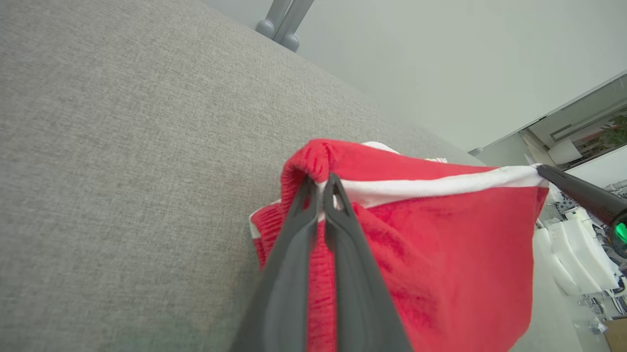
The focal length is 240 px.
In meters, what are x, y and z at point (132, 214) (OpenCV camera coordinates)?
(-0.086, 0.022, 0.113)

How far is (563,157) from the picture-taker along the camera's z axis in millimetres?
3617

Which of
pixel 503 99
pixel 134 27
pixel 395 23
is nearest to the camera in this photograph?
pixel 134 27

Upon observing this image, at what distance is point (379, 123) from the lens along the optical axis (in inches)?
12.20

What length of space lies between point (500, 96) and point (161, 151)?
0.989 metres

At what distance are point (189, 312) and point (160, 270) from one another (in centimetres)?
2.3

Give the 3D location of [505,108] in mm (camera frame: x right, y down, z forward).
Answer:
(687, -213, 836)

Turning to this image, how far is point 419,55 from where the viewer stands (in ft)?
2.091

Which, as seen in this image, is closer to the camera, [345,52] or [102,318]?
[102,318]

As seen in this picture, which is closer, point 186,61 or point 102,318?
point 102,318

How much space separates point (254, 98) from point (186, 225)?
0.117 meters

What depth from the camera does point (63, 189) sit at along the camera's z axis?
10.2 centimetres

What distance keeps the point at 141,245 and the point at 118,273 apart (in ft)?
0.045

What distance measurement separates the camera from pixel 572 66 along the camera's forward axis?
0.692 metres

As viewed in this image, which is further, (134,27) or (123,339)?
(134,27)

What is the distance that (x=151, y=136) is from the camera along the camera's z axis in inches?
5.32

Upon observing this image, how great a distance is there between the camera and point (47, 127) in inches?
4.31

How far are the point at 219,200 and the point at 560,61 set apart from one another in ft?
3.347

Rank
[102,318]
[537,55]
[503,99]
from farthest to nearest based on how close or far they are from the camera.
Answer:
[503,99] → [537,55] → [102,318]

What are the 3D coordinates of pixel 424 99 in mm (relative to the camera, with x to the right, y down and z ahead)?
(359, -223, 768)

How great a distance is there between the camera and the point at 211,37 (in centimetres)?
21.2

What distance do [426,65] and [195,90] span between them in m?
0.681

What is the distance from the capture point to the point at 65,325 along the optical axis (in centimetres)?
8.4
